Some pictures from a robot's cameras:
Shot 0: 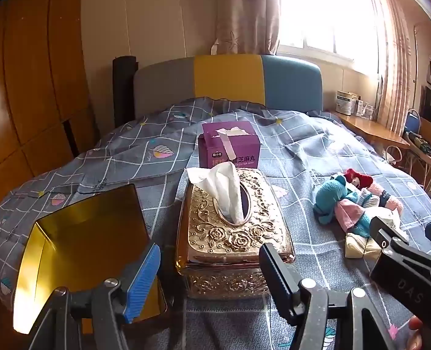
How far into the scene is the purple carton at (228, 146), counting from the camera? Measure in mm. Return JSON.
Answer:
{"value_mm": 306}
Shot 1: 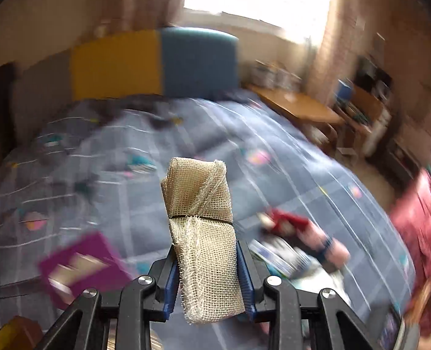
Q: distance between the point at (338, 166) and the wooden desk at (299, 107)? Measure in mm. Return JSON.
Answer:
{"value_mm": 479}
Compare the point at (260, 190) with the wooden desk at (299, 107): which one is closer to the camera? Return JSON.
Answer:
{"value": "point at (260, 190)"}
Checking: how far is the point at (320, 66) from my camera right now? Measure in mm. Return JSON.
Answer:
{"value_mm": 1073}
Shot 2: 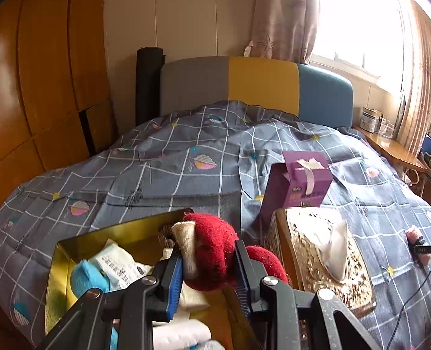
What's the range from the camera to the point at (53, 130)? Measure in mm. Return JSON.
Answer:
{"value_mm": 680}
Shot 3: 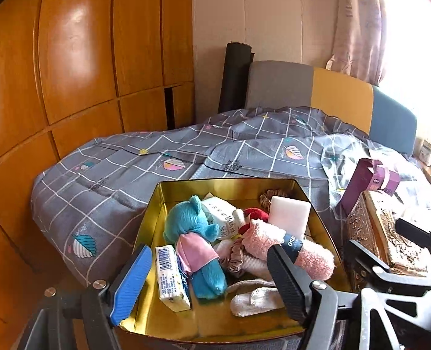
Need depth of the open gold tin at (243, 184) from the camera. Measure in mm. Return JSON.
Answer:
{"value_mm": 361}
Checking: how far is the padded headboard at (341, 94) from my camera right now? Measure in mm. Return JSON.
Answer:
{"value_mm": 788}
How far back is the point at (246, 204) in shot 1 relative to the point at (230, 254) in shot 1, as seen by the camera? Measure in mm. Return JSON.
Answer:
{"value_mm": 307}
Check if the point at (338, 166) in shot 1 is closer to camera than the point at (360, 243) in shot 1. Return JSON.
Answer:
{"value": false}
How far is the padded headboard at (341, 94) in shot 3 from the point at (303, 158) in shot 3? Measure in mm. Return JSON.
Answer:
{"value_mm": 620}
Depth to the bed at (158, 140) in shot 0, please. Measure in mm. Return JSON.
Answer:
{"value_mm": 582}
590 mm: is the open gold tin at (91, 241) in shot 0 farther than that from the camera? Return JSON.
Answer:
{"value": false}
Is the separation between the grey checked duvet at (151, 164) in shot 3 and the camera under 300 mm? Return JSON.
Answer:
{"value": false}
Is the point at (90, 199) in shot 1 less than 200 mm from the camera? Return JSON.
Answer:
{"value": false}
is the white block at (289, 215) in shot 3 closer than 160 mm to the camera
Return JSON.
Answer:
{"value": false}
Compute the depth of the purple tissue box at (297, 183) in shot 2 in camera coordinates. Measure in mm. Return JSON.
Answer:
{"value_mm": 266}
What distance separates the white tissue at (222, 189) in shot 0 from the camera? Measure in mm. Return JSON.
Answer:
{"value_mm": 193}
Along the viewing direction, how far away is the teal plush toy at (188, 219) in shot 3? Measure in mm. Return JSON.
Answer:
{"value_mm": 251}
